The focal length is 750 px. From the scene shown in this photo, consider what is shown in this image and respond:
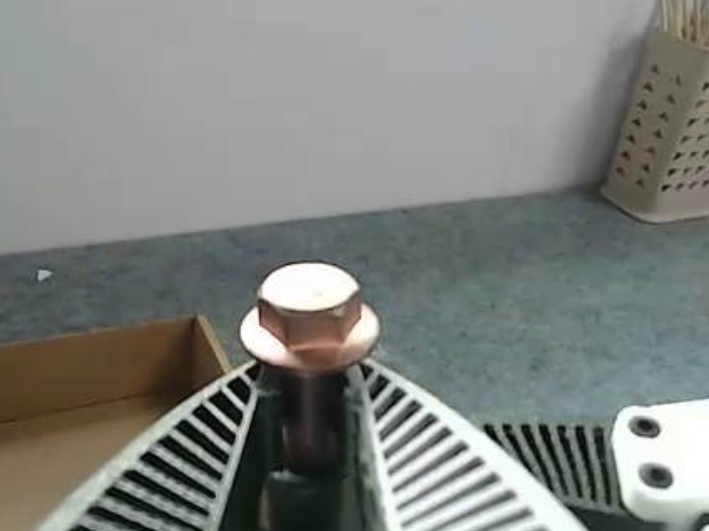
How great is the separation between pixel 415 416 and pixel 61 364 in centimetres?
31.2

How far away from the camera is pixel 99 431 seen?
0.379 meters

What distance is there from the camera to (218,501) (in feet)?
0.305

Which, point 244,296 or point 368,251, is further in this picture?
point 368,251

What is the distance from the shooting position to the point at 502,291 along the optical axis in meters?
0.543

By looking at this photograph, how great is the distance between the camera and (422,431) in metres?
0.098

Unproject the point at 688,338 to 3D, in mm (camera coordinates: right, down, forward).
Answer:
(230, 50, 529)

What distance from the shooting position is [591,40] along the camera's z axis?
607mm

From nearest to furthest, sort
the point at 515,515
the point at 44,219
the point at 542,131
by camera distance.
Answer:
the point at 515,515, the point at 44,219, the point at 542,131

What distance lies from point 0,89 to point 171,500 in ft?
1.354

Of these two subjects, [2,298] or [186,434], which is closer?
[186,434]

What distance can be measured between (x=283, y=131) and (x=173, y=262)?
0.121m

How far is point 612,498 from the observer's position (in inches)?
5.11

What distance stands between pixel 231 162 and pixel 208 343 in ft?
0.623

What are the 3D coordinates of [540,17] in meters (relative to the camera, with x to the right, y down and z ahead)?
(0.140, -0.187, 0.572)

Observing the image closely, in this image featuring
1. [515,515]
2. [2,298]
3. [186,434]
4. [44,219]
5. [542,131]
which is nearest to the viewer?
[515,515]

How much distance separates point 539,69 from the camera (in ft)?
1.969

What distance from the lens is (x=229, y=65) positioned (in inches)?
19.21

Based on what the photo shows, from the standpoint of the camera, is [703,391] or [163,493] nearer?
[163,493]

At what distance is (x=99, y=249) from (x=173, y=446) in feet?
1.445

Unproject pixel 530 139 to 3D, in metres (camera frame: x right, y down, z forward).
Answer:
(0.149, -0.107, 0.641)

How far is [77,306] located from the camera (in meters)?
0.461

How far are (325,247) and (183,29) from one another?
18.4 centimetres
